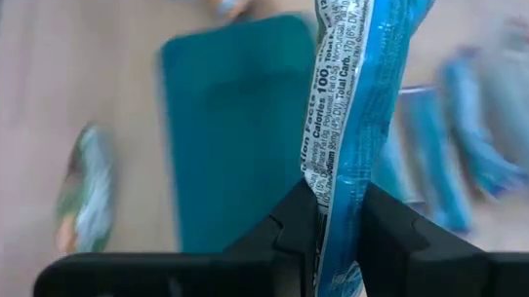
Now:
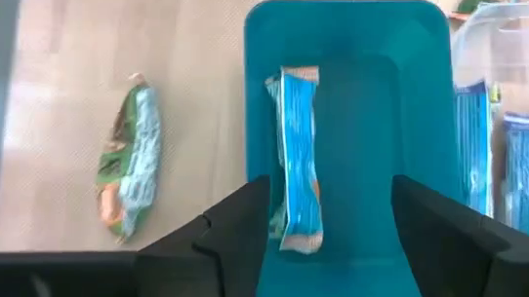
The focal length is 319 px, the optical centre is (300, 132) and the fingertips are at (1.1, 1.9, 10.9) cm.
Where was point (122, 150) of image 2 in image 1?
[78, 189]
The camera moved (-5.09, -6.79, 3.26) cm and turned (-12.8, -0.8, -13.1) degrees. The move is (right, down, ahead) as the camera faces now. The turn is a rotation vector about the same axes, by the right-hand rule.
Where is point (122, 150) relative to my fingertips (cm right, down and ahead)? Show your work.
Match in image 1: (78, 189)
Lens distortion: small
Corrected for the turn = (78, 189) rotated by (12.8, 0.8, 13.1) degrees = (85, 67)
Disparity in y = 67 − 150 = -83 px
Pixels from centre = 67 − 132 = -65 px
Depth = (focal length × move down − pixels from centre × move ahead) ÷ disparity = (319 × (-6.79) − (-65) × 3.26) ÷ (-83) = (-2166.01 − (-211.9)) ÷ (-83) = -1954.11 ÷ (-83) = 23.5 cm
Right of the camera = (x − centre x) × depth ÷ focal length = (122 − 300) × 23.5 ÷ 319 = -13.1 cm
Down from the camera = (y − centre y) × depth ÷ focal length = (150 − 132) × 23.5 ÷ 319 = 1.3 cm
From the fingertips = (right, down, depth) − fingertips = (-13.1, 1.3, 23.5) − (1.1, 1.9, 10.9) = (-14.2, -0.6, 12.6) cm
Between the fingers? no
